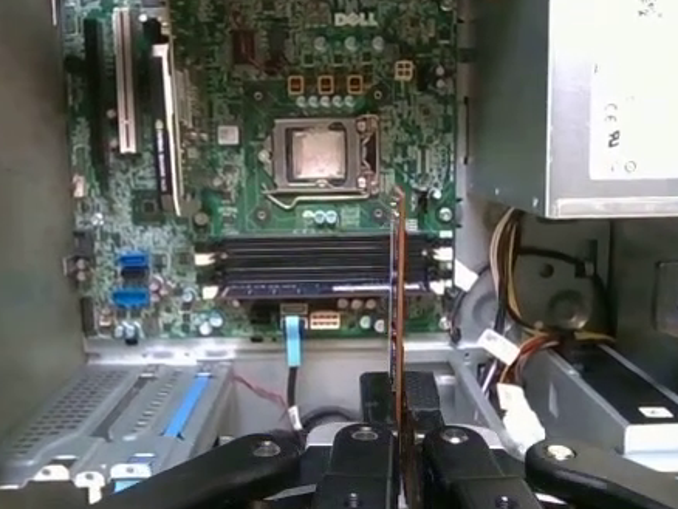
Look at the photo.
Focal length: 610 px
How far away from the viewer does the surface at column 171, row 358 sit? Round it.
42 cm
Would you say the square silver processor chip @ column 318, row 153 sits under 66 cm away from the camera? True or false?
true
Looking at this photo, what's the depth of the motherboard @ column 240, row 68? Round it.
38 cm
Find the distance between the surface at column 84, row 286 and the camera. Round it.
40 cm
